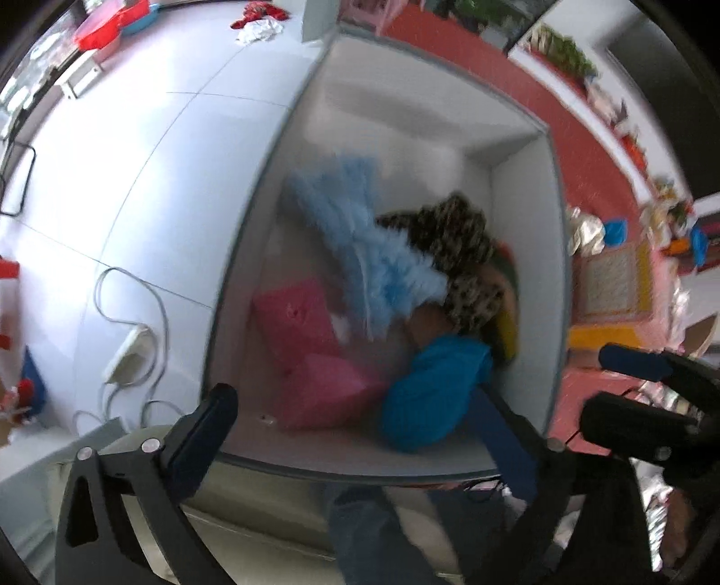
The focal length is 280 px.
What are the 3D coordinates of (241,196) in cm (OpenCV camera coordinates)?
(-32.9, -32.5, 71.9)

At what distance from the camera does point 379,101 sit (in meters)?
0.195

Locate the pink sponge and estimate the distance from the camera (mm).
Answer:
(329, 392), 144 mm

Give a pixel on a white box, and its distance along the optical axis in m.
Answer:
(527,252), 0.190 m

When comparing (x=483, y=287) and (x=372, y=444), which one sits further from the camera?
(x=483, y=287)

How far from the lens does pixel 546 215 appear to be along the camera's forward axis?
0.557ft

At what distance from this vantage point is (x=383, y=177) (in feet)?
0.728

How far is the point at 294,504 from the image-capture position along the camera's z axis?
1.365 ft

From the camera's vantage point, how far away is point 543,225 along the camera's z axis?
0.173m

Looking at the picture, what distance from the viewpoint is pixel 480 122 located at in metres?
0.187

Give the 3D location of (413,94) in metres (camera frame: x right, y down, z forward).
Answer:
(0.050, -0.178, 0.177)

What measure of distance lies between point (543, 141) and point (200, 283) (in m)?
0.784

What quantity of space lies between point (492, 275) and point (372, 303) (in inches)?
3.96

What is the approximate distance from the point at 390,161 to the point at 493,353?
7.31 inches

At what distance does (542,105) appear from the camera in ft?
1.051

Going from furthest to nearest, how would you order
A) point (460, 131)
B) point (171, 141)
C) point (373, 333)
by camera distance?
point (171, 141), point (460, 131), point (373, 333)

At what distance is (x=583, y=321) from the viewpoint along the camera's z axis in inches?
7.23

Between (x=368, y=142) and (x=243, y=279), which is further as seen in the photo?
(x=368, y=142)

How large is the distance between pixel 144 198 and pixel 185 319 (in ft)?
1.437
